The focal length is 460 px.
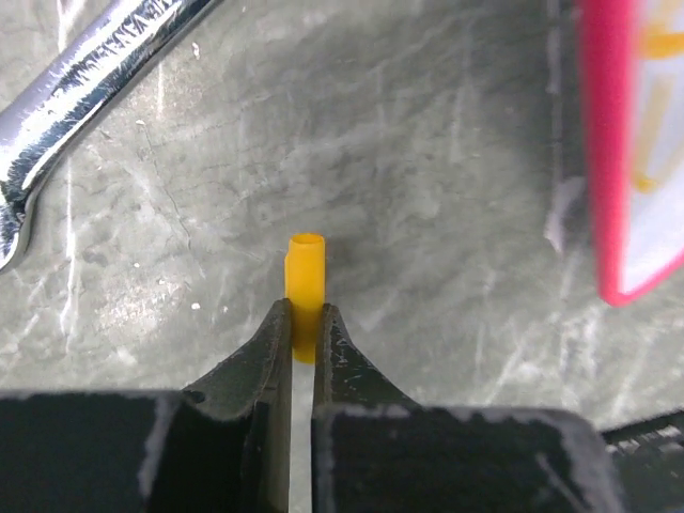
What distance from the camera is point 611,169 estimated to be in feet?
0.309

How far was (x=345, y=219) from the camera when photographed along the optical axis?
0.174 metres

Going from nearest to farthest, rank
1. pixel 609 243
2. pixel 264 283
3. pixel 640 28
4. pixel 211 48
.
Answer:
pixel 640 28
pixel 609 243
pixel 211 48
pixel 264 283

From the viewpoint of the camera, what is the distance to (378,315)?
7.47 inches

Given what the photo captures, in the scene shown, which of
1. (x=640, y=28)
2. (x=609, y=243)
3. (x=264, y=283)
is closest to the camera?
(x=640, y=28)

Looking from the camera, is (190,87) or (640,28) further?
(190,87)

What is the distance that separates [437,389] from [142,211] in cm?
14.4

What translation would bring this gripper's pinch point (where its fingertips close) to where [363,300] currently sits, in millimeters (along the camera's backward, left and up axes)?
(-37, -19, 0)

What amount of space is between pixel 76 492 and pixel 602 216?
11.8cm

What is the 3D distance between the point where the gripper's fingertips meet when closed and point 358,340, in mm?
49

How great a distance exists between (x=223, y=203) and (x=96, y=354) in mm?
77

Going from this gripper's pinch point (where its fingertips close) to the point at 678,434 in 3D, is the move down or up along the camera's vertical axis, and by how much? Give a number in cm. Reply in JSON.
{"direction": "down", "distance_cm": 7.5}

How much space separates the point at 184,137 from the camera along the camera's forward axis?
15.5 centimetres

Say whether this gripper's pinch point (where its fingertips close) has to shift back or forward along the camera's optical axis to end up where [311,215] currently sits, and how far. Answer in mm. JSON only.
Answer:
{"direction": "forward", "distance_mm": 22}

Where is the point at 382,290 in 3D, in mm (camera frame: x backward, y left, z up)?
(-186, -16, -14)

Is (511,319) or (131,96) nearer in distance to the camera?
(131,96)

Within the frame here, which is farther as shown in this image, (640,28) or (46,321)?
(46,321)

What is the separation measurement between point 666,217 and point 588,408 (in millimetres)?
131

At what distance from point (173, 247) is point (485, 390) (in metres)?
0.150

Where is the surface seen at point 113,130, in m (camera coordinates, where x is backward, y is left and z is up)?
(-0.150, 0.076, 0.042)

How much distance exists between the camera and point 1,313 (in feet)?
0.529

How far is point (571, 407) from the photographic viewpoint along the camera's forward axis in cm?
22.5

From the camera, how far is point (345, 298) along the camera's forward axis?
7.26 inches

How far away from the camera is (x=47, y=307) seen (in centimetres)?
16.4

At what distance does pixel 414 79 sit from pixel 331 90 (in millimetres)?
30

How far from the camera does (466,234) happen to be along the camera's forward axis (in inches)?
7.30

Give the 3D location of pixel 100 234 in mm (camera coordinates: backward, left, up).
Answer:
(-159, 85, 8)
